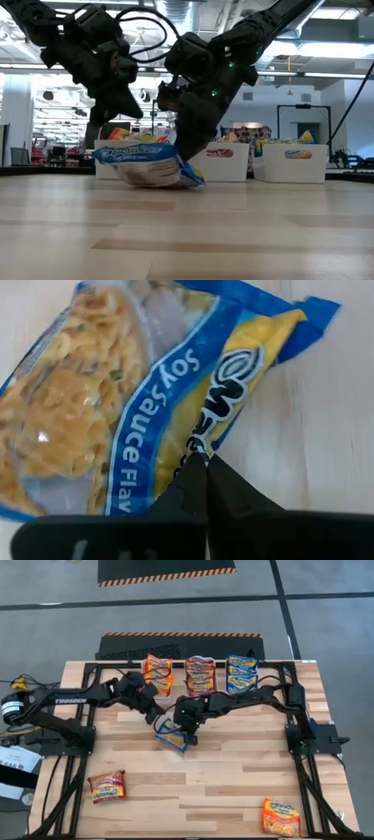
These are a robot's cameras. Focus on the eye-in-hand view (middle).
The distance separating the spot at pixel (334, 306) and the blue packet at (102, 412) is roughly 12.8 cm.
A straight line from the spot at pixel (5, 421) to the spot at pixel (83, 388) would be 3.0 cm long.
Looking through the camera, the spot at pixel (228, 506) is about 6.5 cm away.
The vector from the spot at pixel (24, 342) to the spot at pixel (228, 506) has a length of 15.3 cm.
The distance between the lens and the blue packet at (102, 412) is 9.0 cm.
